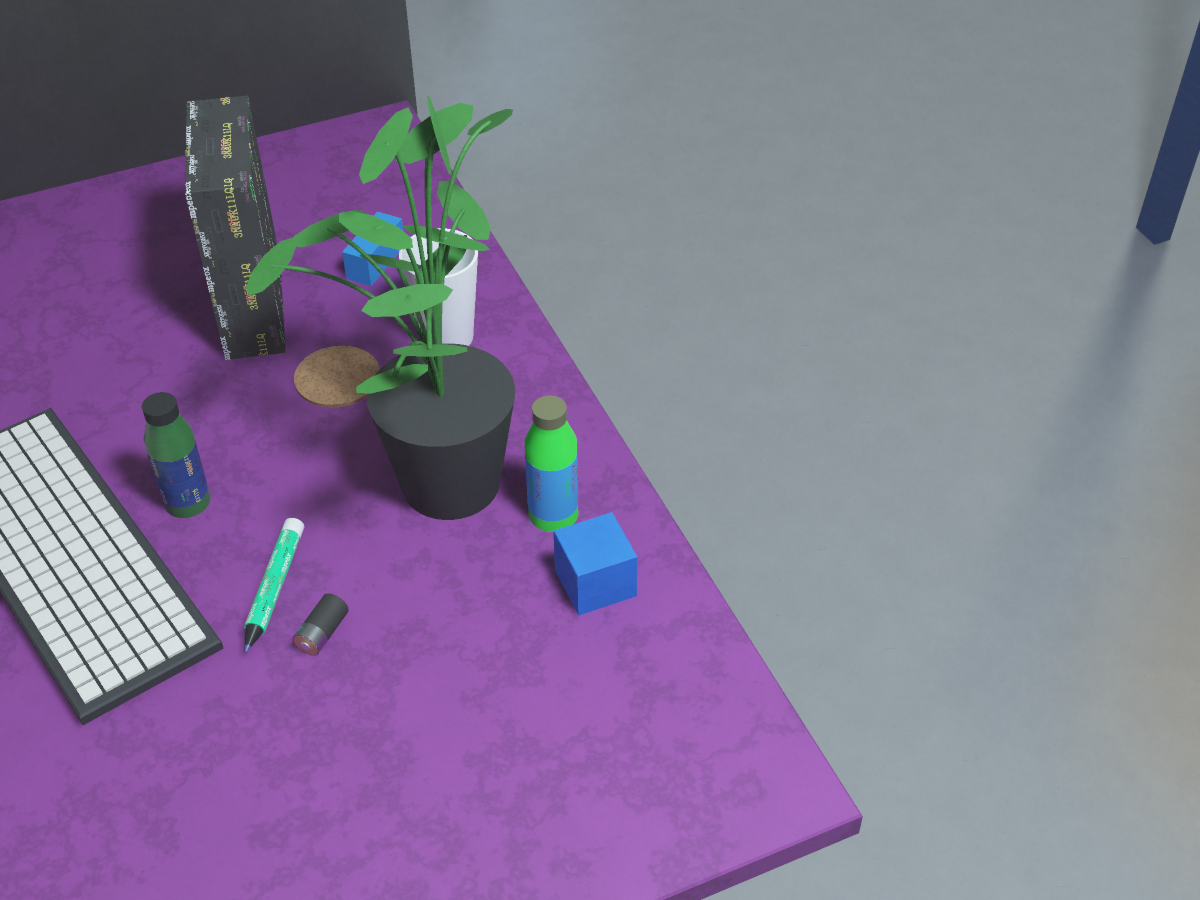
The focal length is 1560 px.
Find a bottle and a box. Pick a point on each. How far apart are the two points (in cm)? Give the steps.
Bottle: pixel (174, 457), depth: about 139.2 cm
Box: pixel (232, 223), depth: about 147.8 cm
Difference in the image plane: about 22.4 cm
Depth difference = 147.8 - 139.2 = 8.6 cm
Distance = sqrt(difference in the image plane^2 + depth difference^2) = sqrt(22.4^2 + 8.6^2) = 24.0 cm
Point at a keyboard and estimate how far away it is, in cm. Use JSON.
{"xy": [87, 576], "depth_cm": 138.0}
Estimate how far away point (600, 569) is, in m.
1.335
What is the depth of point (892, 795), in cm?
196.5
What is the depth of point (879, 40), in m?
3.176
